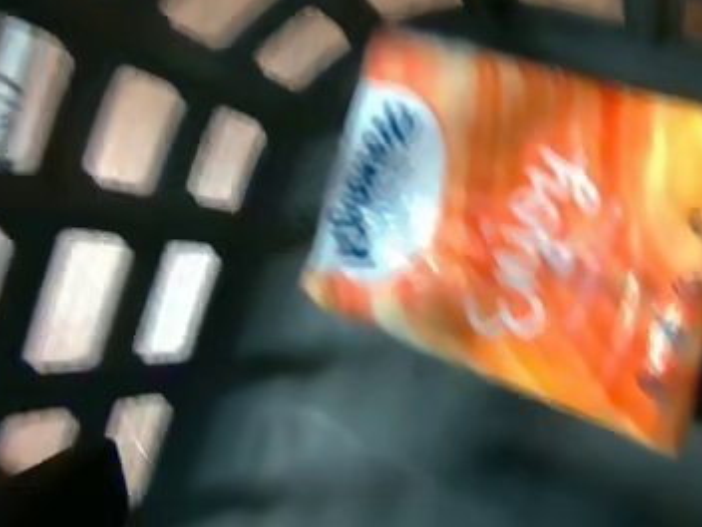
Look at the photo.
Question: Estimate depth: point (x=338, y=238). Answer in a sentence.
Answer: It's 12.0 cm away.

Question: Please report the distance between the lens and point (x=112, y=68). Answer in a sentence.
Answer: It's roughly 10.8 cm from the lens.

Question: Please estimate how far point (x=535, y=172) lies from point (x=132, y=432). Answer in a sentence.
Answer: I'd say 10.2 cm.

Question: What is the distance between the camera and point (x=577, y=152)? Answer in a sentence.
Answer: I'd estimate 9.9 cm.

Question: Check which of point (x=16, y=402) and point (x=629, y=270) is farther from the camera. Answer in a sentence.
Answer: Point (x=16, y=402) is farther.

